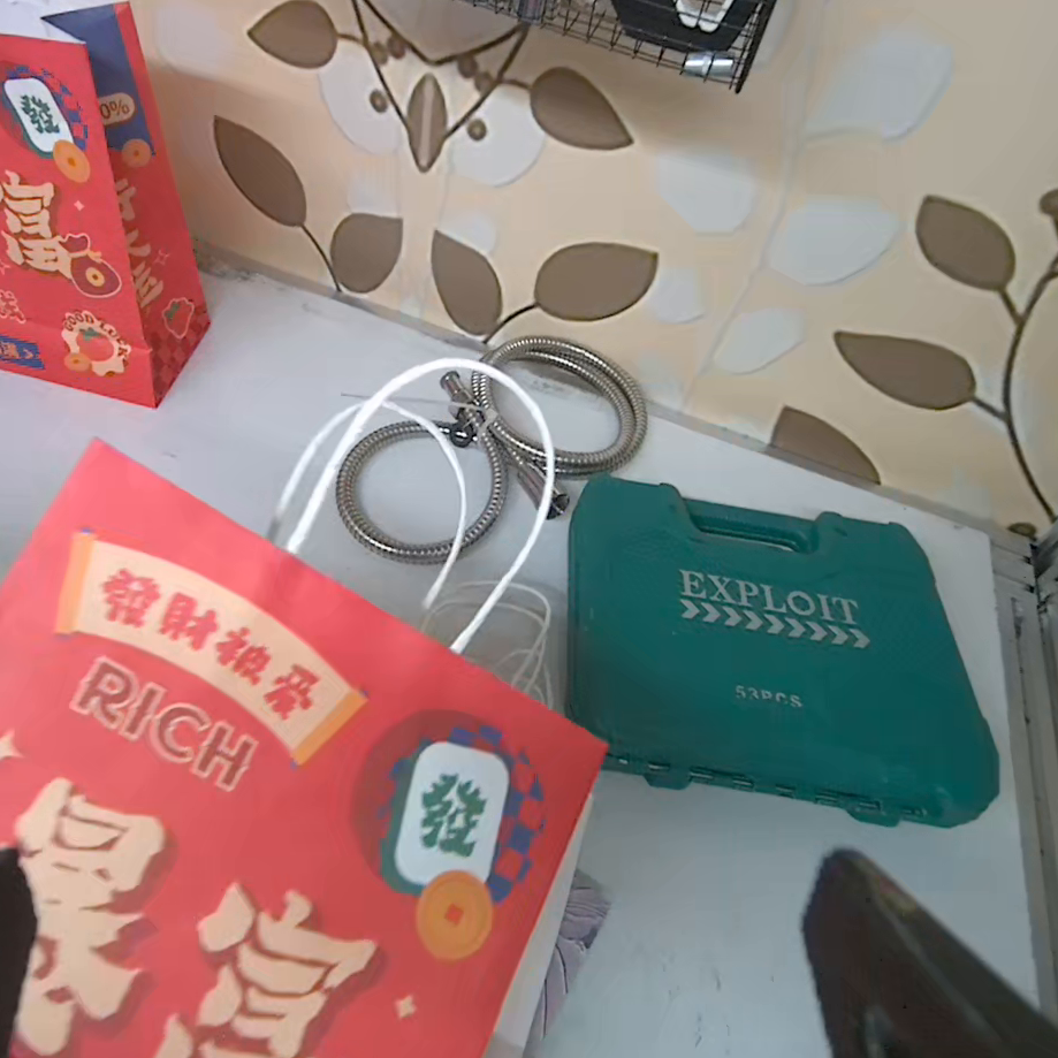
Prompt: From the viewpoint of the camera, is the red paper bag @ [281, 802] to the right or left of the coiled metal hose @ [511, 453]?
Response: left

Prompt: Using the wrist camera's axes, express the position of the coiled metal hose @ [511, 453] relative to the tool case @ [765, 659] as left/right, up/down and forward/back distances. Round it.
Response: 14cm left, then 12cm up, then 13cm forward

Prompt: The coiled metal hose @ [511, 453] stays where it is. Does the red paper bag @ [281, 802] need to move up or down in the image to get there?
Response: up

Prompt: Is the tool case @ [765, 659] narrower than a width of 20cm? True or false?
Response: false

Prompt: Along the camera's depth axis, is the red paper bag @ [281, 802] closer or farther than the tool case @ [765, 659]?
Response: closer

